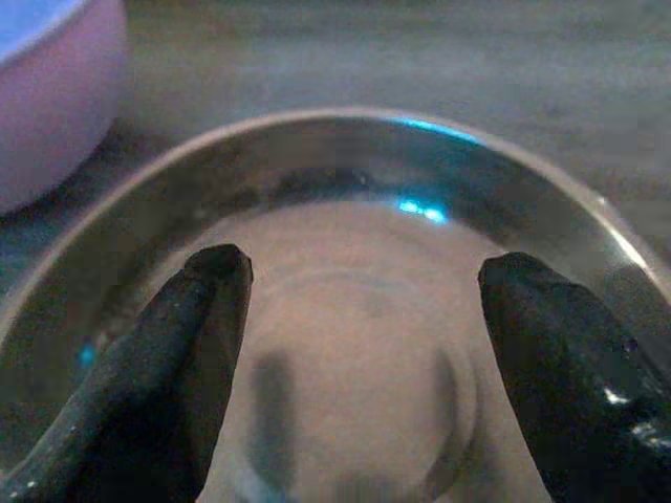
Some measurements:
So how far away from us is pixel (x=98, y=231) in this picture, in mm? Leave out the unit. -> 128
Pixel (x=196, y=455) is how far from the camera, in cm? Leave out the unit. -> 6
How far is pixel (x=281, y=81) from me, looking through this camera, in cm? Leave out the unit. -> 20
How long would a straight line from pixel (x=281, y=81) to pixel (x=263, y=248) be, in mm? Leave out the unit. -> 91
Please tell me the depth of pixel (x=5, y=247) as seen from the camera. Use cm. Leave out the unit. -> 15
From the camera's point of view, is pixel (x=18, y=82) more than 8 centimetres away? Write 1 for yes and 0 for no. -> 1
